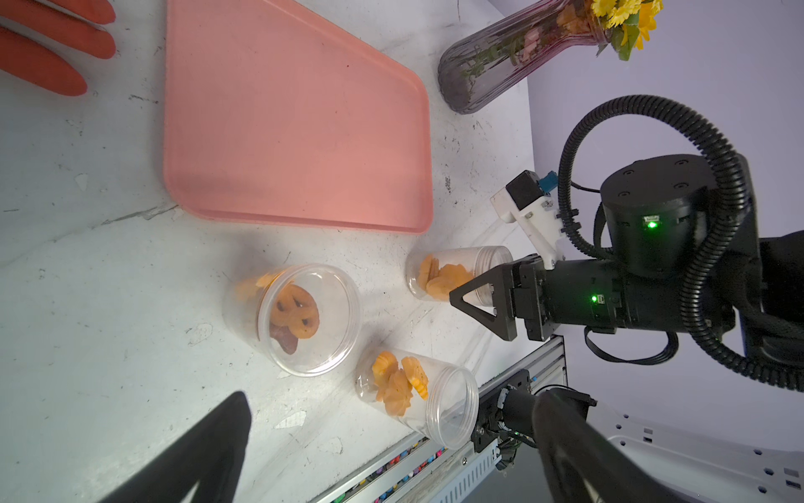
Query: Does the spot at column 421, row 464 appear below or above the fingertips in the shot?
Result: below
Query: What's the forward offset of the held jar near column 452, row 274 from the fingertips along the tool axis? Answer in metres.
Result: 0.234
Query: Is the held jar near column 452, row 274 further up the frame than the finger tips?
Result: yes
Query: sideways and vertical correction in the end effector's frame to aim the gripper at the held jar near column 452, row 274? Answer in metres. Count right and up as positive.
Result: (0.070, -0.096)
